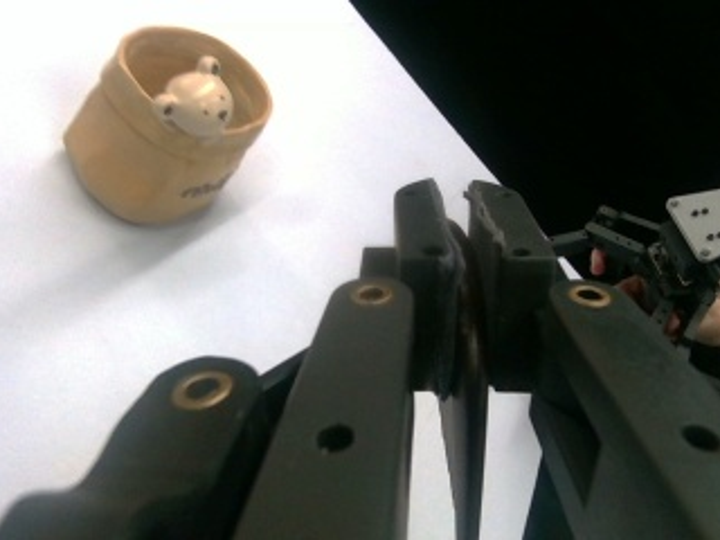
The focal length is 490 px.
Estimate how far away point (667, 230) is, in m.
0.38
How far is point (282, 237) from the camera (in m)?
0.33
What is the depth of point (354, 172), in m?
0.42
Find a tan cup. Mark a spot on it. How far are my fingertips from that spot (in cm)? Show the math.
Where the fingertips would meet: at (442, 249), depth ~ 10.8 cm
Tan cup: at (154, 172), depth ~ 23.6 cm
Forward = object depth - fingertip depth = 23.6 - 10.8 = 12.8 cm
Right of the fingertips ~ -13.4 cm
Down from the fingertips ~ -4.3 cm
Straight-line distance = sqrt(forward**2 + right**2 + down**2) = sqrt(12.8**2 + (-13.4)**2 + (-4.3)**2) = 19.0 cm
